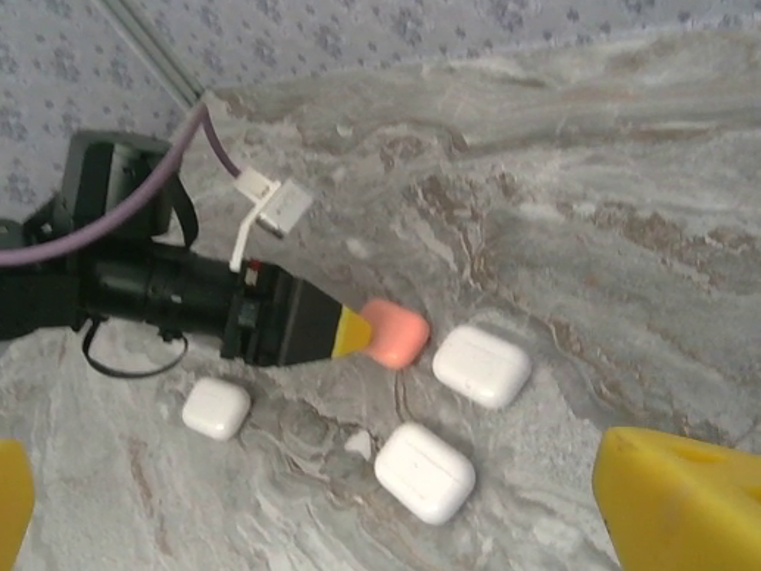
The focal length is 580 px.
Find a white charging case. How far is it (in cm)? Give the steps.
Position in the image: (417, 467)
Opposite edges: (385, 442), (462, 504)
Size in the image = √((462 − 385)² + (504 − 442)²) = 99 px
Real size ≈ 5.7 cm
Depth = focal length × real size / size in the image = 580 × 5.7 / 99 = 33.4 cm
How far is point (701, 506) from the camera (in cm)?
7.1
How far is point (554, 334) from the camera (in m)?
0.37
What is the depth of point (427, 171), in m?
0.53
